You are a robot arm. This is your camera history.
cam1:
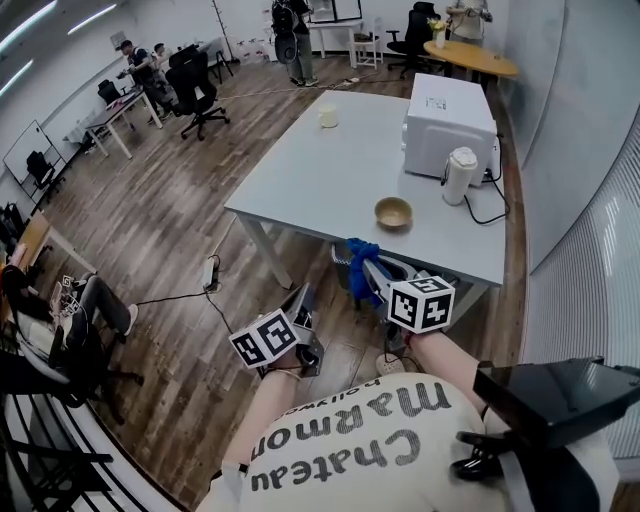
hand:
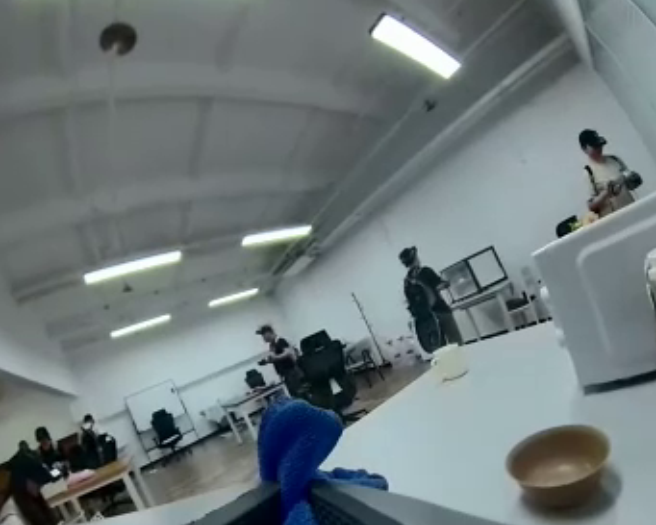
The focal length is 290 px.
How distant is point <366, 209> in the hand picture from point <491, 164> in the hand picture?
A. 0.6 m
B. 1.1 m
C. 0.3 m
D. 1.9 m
D
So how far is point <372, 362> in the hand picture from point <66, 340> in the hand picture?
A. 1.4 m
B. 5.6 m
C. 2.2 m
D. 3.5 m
B
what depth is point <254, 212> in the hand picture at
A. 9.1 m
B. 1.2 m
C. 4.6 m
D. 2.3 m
C
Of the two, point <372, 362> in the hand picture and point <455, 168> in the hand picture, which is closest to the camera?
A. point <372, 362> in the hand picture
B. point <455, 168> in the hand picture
B
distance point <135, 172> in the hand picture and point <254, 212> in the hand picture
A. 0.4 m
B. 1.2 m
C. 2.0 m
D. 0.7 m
C
